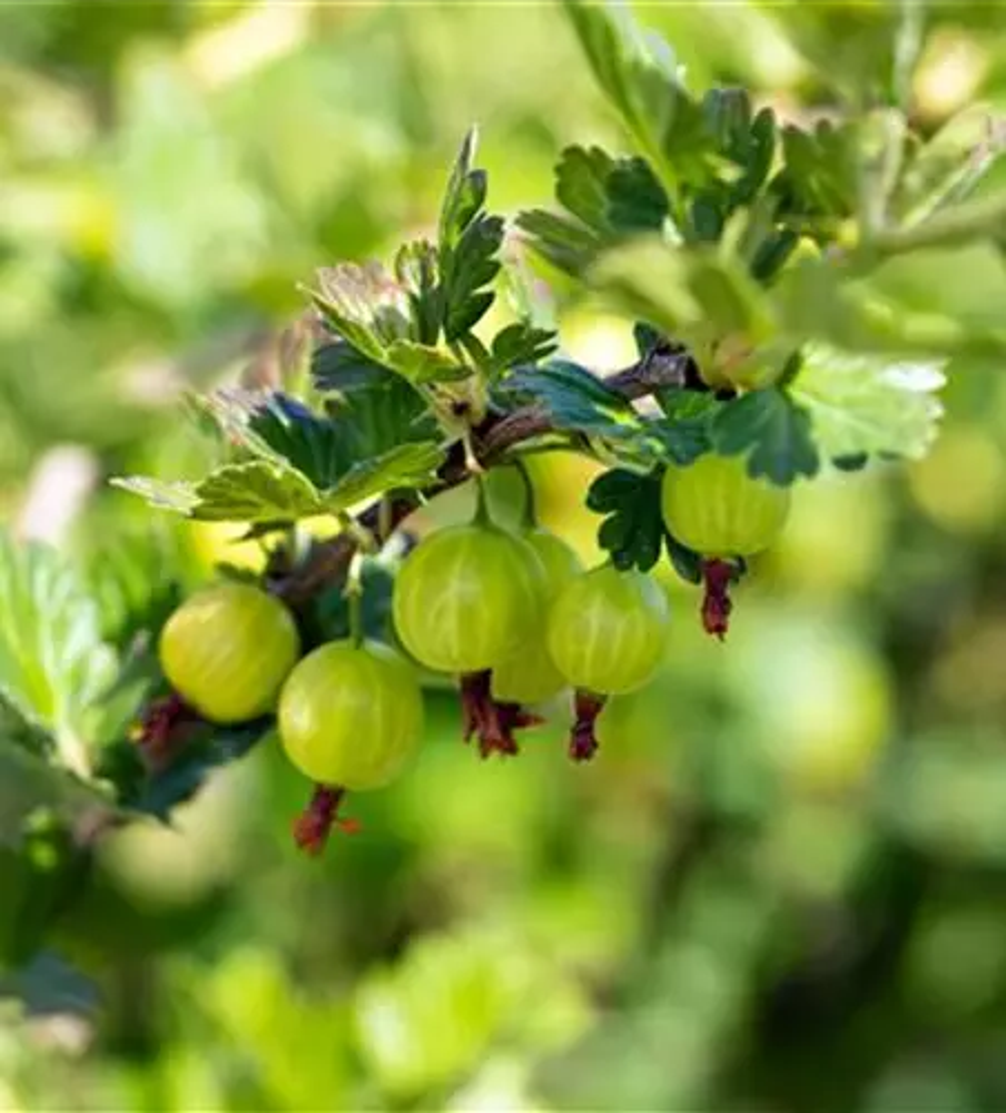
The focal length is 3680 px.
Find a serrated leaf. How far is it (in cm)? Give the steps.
Position in the image: (234, 495)
Edges: (112, 481), (319, 495)
Size in pixels = sqrt((319 - 112)^2 + (495 - 481)^2) = 207 px
Actual size: about 2.2 cm
Depth = focal length * actual size / size in pixels = 3680 * 2.2 / 207 = 39.1 cm
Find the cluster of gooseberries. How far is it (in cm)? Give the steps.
Position in the image: (464, 633)
Edges: (148, 735), (780, 530)
Size in pixels = sqrt((780 - 148)^2 + (735 - 530)^2) = 664 px
Actual size: about 7.3 cm
Depth = focal length * actual size / size in pixels = 3680 * 7.3 / 664 = 40.5 cm
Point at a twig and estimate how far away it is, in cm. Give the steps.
Position in the image: (484, 452)
Edges: (274, 591), (679, 350)
Size in pixels = sqrt((679 - 274)^2 + (591 - 350)^2) = 471 px
Actual size: about 5.0 cm
Depth = focal length * actual size / size in pixels = 3680 * 5.0 / 471 = 39.1 cm
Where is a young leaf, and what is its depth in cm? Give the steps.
Position in the image: (466, 248)
Edges: (459, 339), (472, 130)
Size in pixels = sqrt((472 - 459)^2 + (339 - 130)^2) = 209 px
Actual size: about 2.2 cm
Depth = focal length * actual size / size in pixels = 3680 * 2.2 / 209 = 38.7 cm
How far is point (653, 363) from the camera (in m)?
0.389
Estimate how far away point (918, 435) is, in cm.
36.6
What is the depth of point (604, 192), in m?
0.390
